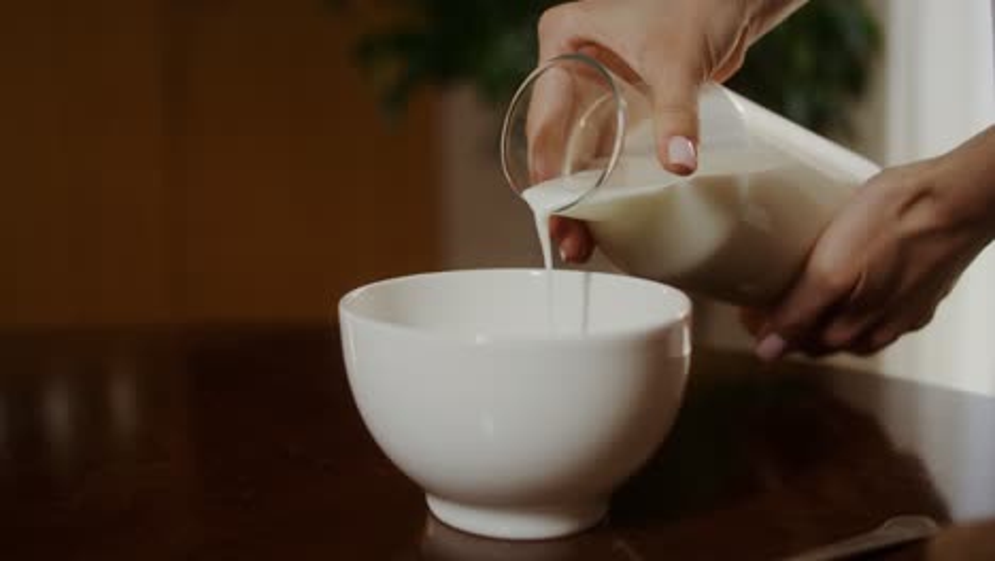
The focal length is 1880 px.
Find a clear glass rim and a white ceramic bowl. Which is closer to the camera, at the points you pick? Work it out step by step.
Clear glass rim: pixel (617, 122), depth ≈ 88.4 cm
White ceramic bowl: pixel (517, 389), depth ≈ 72.5 cm
Compare the depths: 72.5 < 88.4
Closer: white ceramic bowl
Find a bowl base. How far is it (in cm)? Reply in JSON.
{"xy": [517, 519], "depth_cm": 75.6}
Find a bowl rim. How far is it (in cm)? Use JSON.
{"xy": [509, 336], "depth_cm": 72.3}
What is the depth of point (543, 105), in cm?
96.4
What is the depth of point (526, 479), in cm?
74.0
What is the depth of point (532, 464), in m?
0.739
